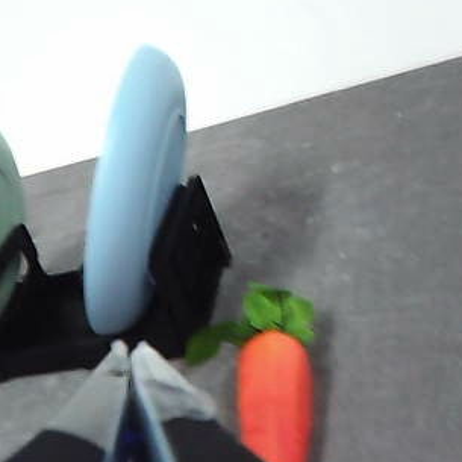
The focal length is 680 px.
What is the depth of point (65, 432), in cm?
9.5
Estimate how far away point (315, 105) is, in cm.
73.7
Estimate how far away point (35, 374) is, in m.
0.51
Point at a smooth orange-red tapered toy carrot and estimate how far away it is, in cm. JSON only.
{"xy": [273, 361], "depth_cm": 37.0}
